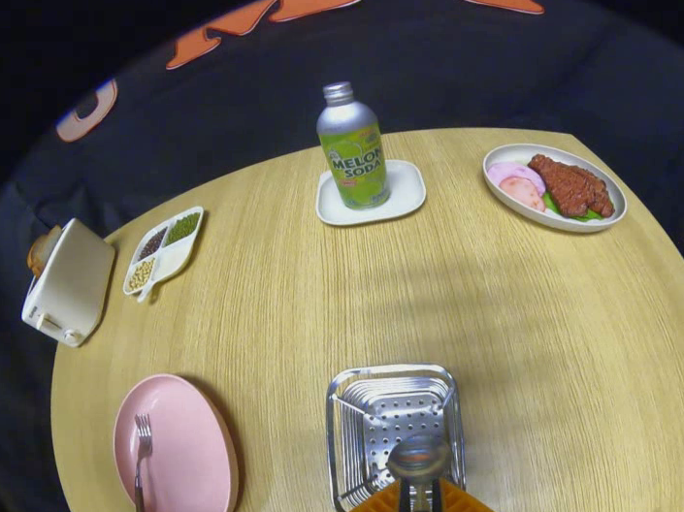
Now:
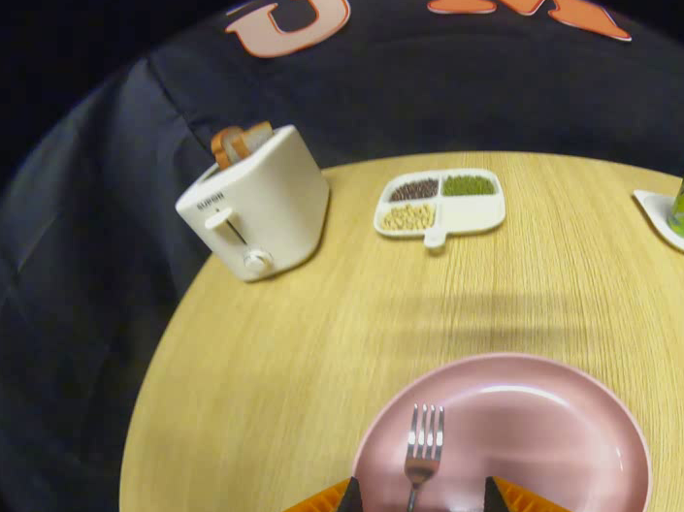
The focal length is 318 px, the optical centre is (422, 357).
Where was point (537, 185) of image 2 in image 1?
[238, 203]
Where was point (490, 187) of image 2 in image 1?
[194, 224]
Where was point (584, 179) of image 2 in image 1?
[285, 178]
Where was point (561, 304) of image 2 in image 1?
[207, 321]
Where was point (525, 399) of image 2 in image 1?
[178, 401]
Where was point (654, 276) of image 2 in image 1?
[293, 267]
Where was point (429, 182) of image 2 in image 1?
[162, 233]
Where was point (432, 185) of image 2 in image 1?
[162, 236]
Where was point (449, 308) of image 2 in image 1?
[152, 344]
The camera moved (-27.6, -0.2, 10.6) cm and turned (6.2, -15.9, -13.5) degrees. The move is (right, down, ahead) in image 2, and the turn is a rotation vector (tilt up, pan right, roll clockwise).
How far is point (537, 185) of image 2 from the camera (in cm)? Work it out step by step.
In image 1: (238, 203)
Lens distortion: too large to triangulate
Estimated depth ≈ 37.9 cm
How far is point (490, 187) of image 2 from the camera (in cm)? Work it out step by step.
In image 1: (194, 224)
Lens distortion: too large to triangulate
Estimated depth ≈ 36.4 cm
